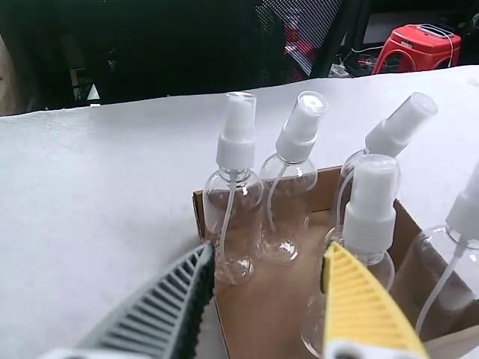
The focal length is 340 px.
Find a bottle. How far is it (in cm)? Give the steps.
Position in the image: (233, 190)
Edges: (205, 186), (263, 190)
Span in pixels = √((263 - 205)² + (190 - 186)²) = 58 px
True span ≈ 3.9 cm
Depth = focal length · true span / span in pixels = 340 · 3.9 / 58 = 22.9 cm
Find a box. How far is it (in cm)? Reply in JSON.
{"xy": [262, 310], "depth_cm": 26.4}
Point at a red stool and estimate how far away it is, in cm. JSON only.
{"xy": [423, 45], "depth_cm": 149.3}
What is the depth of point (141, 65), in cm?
57.6
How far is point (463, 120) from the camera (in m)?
0.469
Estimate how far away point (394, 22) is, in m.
2.126
